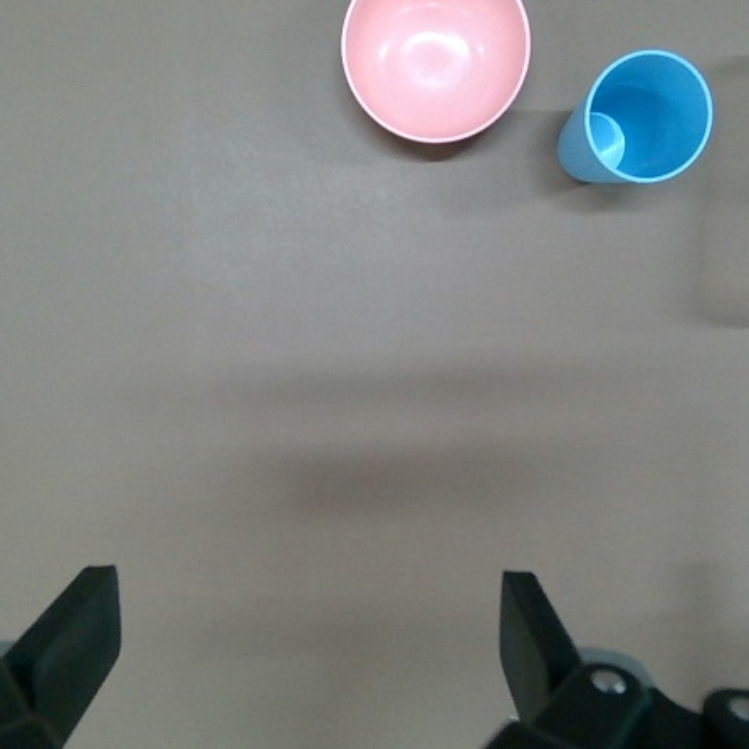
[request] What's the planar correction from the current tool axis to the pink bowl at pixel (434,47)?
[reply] 7.2 centimeters to the right, then 25.1 centimeters up
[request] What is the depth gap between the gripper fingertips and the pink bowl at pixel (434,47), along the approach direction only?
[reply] 36.6 centimeters
